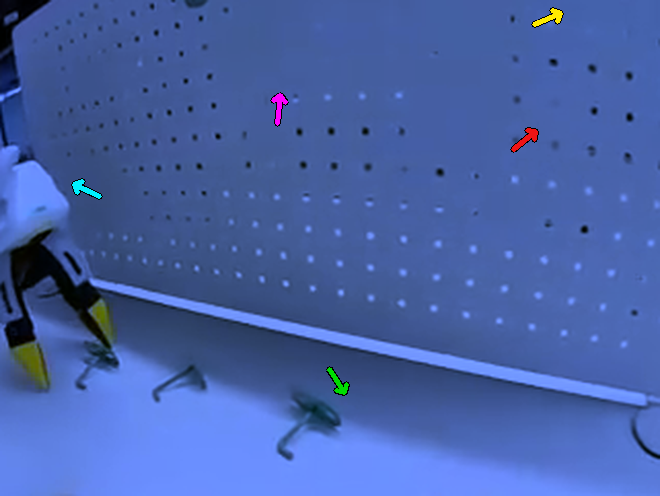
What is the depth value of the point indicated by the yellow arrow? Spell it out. Two hundred thirteen millimetres.
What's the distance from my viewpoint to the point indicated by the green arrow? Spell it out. Three hundred thirteen millimetres.
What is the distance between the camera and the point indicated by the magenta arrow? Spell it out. Three hundred twelve millimetres.
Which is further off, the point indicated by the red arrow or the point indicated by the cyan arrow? The point indicated by the cyan arrow.
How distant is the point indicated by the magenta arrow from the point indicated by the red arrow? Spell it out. One hundred eighty-two millimetres.
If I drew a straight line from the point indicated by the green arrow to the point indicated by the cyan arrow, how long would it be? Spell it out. Three hundred ninety-one millimetres.
